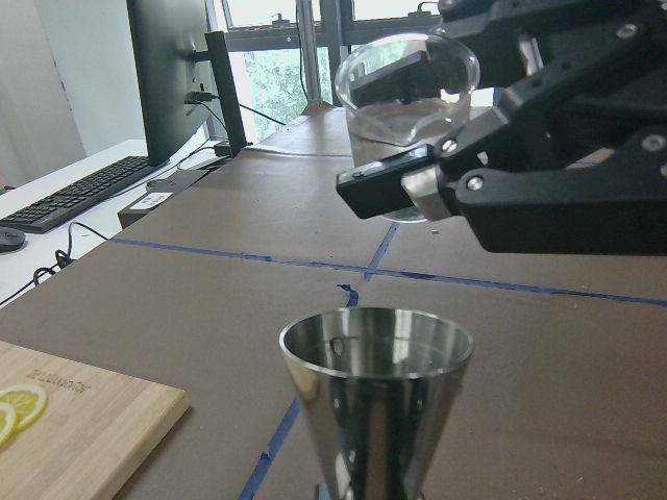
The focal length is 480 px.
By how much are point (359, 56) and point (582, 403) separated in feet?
1.06

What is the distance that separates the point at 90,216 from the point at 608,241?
1.12 meters

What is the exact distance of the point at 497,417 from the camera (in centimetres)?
36.9

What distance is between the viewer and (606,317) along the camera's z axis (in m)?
0.46

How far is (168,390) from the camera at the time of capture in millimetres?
400

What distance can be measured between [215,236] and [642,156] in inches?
24.14

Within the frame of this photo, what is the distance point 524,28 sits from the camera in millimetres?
176

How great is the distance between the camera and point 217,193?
834mm

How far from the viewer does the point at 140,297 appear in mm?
563

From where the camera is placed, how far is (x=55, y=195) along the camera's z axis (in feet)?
3.80

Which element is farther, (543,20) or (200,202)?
(200,202)

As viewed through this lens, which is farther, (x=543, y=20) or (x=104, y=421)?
(x=104, y=421)

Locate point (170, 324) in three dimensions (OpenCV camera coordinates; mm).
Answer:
(-172, 76, 511)

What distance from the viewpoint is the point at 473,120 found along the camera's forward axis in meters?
0.16

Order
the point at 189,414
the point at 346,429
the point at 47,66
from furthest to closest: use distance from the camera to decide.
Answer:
the point at 47,66
the point at 189,414
the point at 346,429

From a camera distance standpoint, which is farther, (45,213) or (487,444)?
(45,213)

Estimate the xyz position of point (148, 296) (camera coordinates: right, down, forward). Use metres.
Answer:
(-0.216, 0.051, 0.564)

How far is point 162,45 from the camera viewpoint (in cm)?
86.6

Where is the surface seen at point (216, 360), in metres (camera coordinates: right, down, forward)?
(-0.110, 0.102, 0.455)

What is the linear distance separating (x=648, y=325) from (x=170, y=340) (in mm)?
456

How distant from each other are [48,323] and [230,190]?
15.27 inches

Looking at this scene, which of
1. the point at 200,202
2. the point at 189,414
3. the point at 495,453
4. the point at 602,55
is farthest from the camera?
the point at 200,202

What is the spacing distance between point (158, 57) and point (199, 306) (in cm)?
54.3
